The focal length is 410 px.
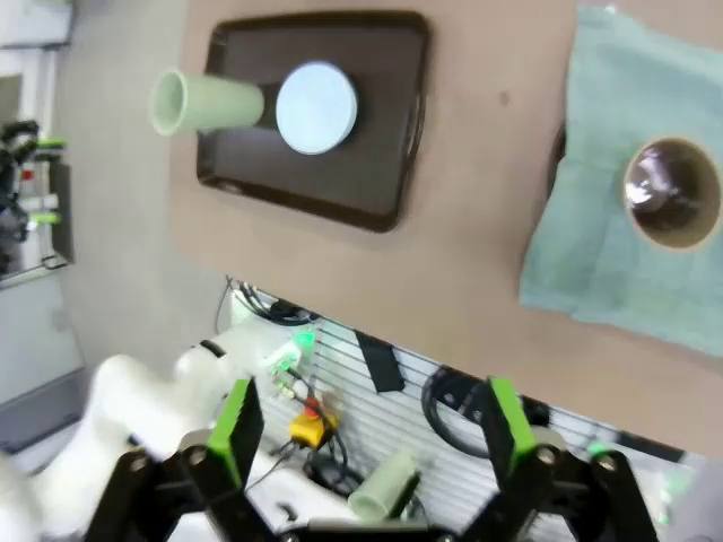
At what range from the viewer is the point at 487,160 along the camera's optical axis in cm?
45.8

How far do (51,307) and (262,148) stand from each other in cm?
386.4

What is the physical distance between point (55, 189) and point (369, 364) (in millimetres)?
3723

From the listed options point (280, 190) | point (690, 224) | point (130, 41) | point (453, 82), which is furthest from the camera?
point (130, 41)

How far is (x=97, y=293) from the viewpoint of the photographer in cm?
287.6

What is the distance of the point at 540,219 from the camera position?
0.417 meters

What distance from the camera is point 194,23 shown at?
0.611 m

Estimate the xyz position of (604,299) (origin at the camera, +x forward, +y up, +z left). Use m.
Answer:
(0.411, -0.023, -0.269)

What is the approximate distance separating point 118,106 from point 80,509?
2.536 metres

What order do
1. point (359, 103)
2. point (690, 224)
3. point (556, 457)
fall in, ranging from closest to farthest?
1. point (556, 457)
2. point (690, 224)
3. point (359, 103)

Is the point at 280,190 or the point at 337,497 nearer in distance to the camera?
the point at 280,190

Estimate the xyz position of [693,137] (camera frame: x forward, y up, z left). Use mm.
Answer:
(325, 155, -354)

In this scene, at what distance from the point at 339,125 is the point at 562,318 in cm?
36.0

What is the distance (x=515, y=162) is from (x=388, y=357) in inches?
17.57

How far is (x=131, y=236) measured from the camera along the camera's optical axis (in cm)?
239.6

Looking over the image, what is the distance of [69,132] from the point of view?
2.609m

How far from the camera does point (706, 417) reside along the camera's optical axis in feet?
1.276

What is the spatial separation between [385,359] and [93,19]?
131.79 inches

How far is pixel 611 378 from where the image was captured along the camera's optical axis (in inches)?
17.62

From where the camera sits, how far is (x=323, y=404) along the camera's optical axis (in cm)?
89.2

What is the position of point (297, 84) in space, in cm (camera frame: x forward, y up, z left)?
(48.3, 25.2, 9.0)

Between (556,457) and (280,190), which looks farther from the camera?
(280,190)

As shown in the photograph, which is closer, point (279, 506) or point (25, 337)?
point (279, 506)
